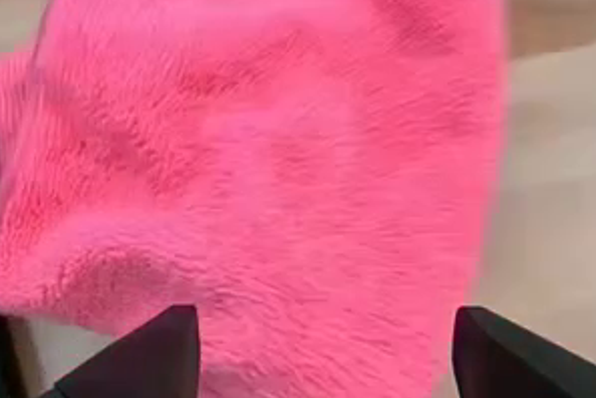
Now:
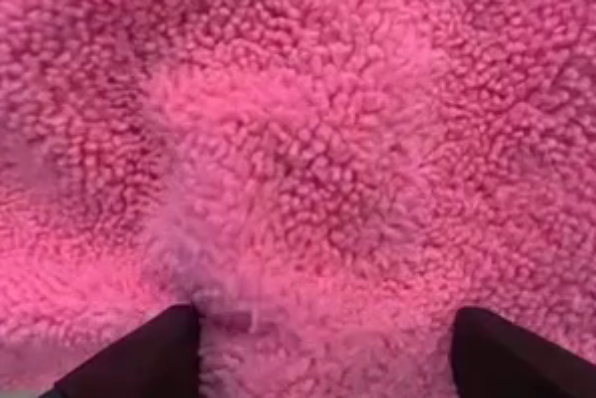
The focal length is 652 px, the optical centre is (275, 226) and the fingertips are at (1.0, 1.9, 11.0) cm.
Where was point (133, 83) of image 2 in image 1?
[194, 121]
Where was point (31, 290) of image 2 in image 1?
[112, 232]
